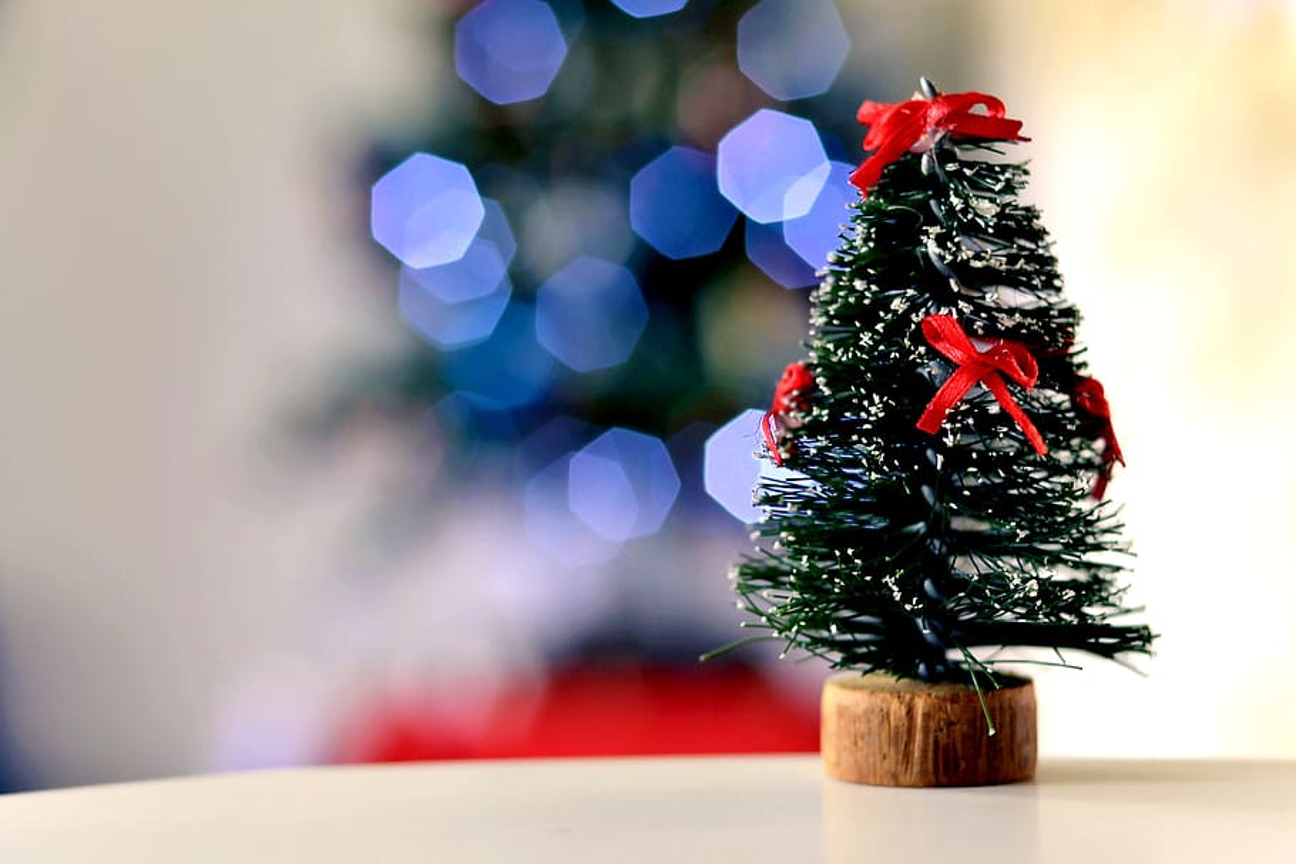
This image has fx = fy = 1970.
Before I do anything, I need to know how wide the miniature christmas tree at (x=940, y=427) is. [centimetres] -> about 5.7 cm
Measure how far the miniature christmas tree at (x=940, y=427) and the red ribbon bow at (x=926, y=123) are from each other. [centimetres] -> about 5.1 cm
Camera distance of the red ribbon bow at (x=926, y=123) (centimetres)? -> about 32.5 cm
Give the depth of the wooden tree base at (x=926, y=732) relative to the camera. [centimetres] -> about 31.7 cm
